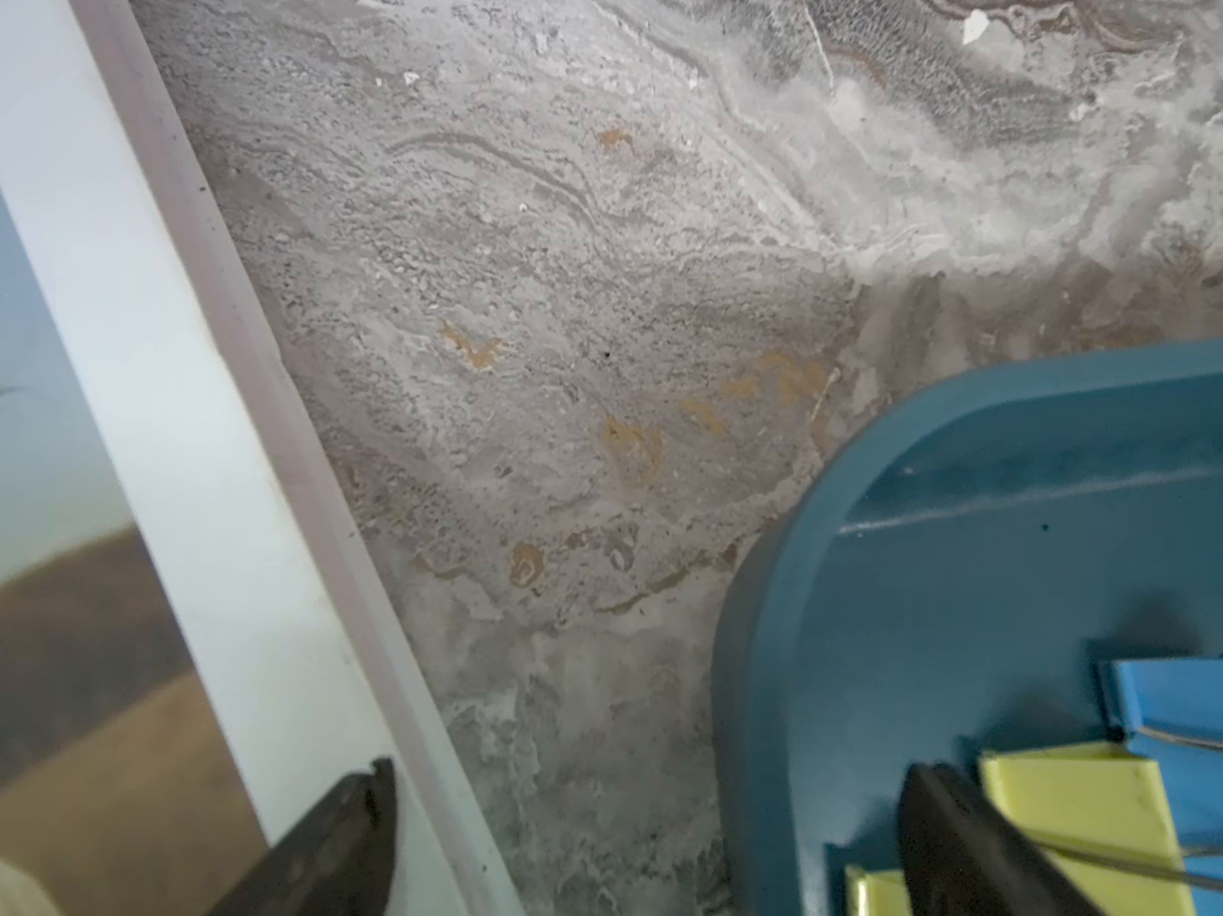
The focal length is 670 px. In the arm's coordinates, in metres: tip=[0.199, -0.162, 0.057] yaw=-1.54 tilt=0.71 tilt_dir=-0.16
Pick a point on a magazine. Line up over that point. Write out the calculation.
Magazine: pixel (60, 669)
Going straight down, the gripper lands at: (617, 708)
Offset right in the image ≈ -0.082 m
Offset up in the image ≈ 0.015 m
Image right, in the arm's axes = (cos(yaw), sin(yaw)) = (cos(-1.54), sin(-1.54)) = (0.031, -1.000)
Image up, in the arm's axes = (-sin(yaw), cos(yaw)) = (1.000, 0.031)
Move = offset right · image right + offset up · image up = -0.082 · (0.031, -1.000) + 0.015 · (1.000, 0.031) = (0.012, 0.082) m
Goal = tip + move = (0.199, -0.162) + (0.012, 0.082) = (0.211, -0.080) m
Distance to move = √(0.012² + 0.082²) = 0.083 m
Already lined up (within 0.02 m)? 0.083 ≥ 0.02, so no
